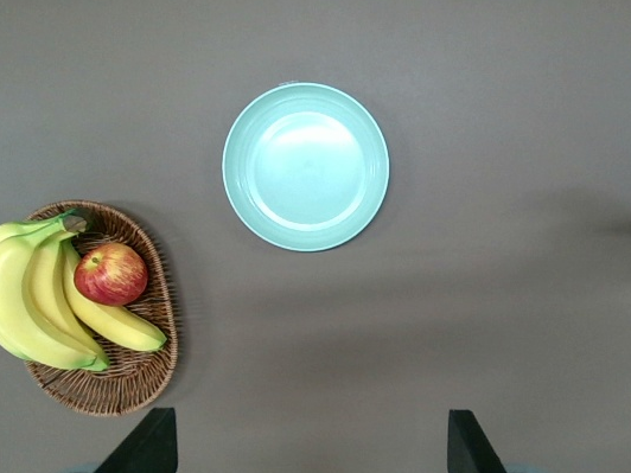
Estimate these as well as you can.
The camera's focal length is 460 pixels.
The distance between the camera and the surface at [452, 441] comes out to 0.14 metres.
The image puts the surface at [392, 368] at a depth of 0.59 metres.
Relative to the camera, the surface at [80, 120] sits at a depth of 0.59 metres.
